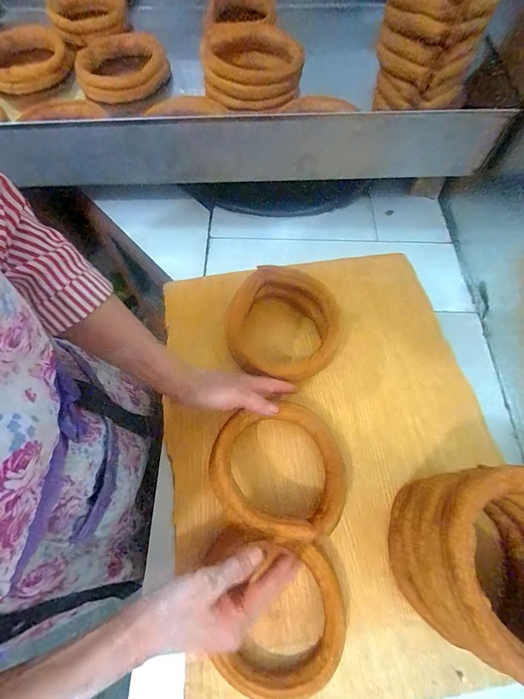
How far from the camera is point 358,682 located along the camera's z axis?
0.37 metres

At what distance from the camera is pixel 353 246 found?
650mm

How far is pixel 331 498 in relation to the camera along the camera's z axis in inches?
15.73

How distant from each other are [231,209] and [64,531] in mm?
572

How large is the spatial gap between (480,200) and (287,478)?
619 millimetres

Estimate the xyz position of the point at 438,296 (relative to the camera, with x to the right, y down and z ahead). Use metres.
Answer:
(0.310, -0.093, 0.598)

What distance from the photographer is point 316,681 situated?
340 millimetres

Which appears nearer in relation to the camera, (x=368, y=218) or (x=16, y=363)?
(x=16, y=363)

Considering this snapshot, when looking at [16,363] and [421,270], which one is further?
[421,270]

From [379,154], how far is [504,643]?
59.8 cm

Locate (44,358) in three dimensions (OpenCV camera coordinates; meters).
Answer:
(-0.138, 0.006, 0.215)

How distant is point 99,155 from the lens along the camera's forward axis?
0.55 metres

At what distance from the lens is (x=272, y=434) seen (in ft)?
1.58

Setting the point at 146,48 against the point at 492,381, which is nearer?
the point at 492,381

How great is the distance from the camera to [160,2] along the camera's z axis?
798mm

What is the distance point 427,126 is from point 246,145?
0.877 ft

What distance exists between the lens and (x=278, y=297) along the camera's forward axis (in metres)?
0.54

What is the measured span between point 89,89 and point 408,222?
702 millimetres

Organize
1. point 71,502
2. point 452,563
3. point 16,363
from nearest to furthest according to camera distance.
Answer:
point 16,363 → point 452,563 → point 71,502

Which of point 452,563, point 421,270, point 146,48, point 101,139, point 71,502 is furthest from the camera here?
point 146,48

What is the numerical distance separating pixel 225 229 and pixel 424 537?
0.57m

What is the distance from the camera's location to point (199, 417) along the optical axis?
48.1 cm

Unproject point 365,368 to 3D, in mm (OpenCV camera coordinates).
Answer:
(160, 30, 527)
